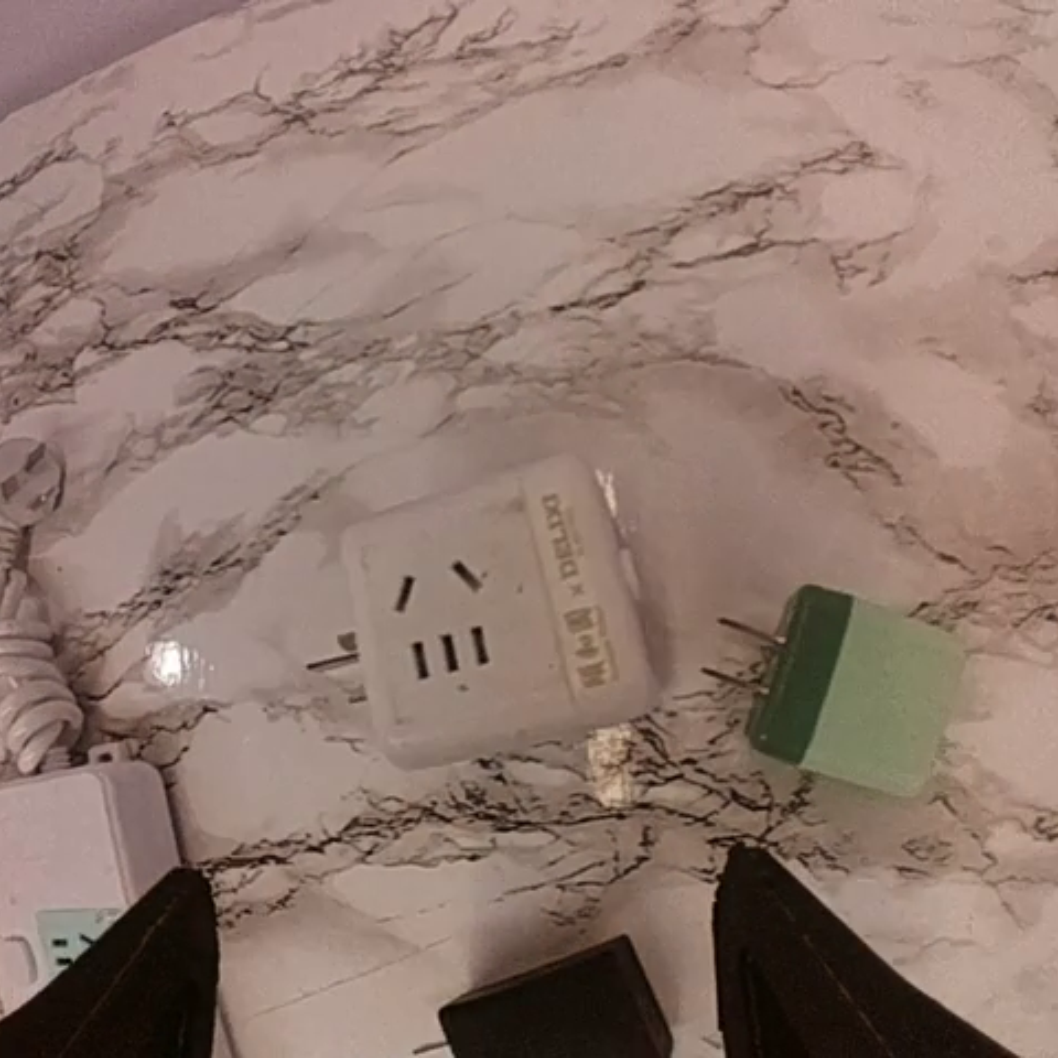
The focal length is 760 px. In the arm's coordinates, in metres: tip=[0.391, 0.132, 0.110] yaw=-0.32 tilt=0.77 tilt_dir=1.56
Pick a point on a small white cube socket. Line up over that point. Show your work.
Small white cube socket: at (492, 607)
Spot straight below the gripper: (569, 821)
Error right in the image ≈ -0.005 m
Error up in the image ≈ 0.049 m
Image right, in the arm's axes = (cos(yaw), sin(yaw)) = (cos(-0.32), sin(-0.32)) = (0.949, -0.315)
Image up, in the arm's axes = (-sin(yaw), cos(yaw)) = (0.315, 0.949)
Move = error right × image right + error up × image up = -0.005 × (0.949, -0.315) + 0.049 × (0.315, 0.949) = (0.011, 0.048) m
Goal = tip + move = (0.391, 0.132) + (0.011, 0.048) = (0.402, 0.180) m
Length of the move = √(0.011² + 0.048²) = 0.049 m
Lined up already (within 0.02 m)? 0.049 ≥ 0.02, so no
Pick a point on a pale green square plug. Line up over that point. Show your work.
Pale green square plug: at (860, 695)
Spot straight below the gripper: (569, 821)
Error right in the image ≈ 0.073 m
Error up in the image ≈ 0.027 m
Image right, in the arm's axes = (cos(yaw), sin(yaw)) = (cos(-0.32), sin(-0.32)) = (0.949, -0.315)
Image up, in the arm's axes = (-sin(yaw), cos(yaw)) = (0.315, 0.949)
Move = error right × image right + error up × image up = 0.073 × (0.949, -0.315) + 0.027 × (0.315, 0.949) = (0.078, 0.003) m
Goal = tip + move = (0.391, 0.132) + (0.078, 0.003) = (0.469, 0.135) m
Length of the move = √(0.078² + 0.003²) = 0.078 m
Lined up already (within 0.02 m)? 0.078 ≥ 0.02, so no
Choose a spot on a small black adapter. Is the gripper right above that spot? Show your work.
Small black adapter: at (558, 1021)
Spot straight below the gripper: (569, 821)
Error right in the image ≈ 0.001 m
Error up in the image ≈ -0.048 m
Image right, in the arm's axes = (cos(yaw), sin(yaw)) = (cos(-0.32), sin(-0.32)) = (0.949, -0.315)
Image up, in the arm's axes = (-sin(yaw), cos(yaw)) = (0.315, 0.949)
Move = error right × image right + error up × image up = 0.001 × (0.949, -0.315) + (-0.048) × (0.315, 0.949) = (-0.014, -0.046) m
Goal = tip + move = (0.391, 0.132) + (-0.014, -0.046) = (0.377, 0.086) m
Length of the move = √((-0.014)² + (-0.046)²) = 0.048 m
Lined up (within 0.02 m)? 0.048 ≥ 0.02, so no
